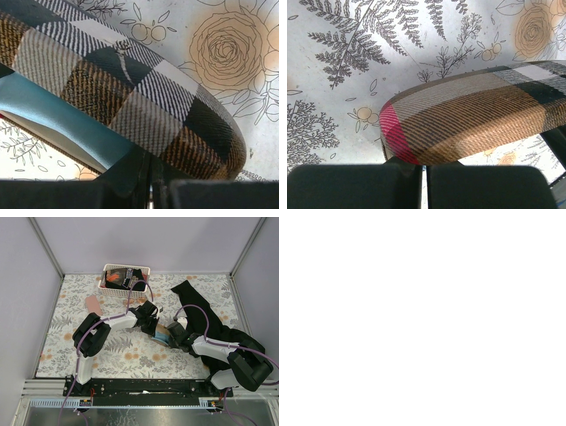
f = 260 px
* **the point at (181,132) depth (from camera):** 3.2 inches
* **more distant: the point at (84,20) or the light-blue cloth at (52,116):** the light-blue cloth at (52,116)
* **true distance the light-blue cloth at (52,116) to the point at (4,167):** 3.2 inches
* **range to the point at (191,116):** 3.4 inches
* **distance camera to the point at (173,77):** 3.7 inches
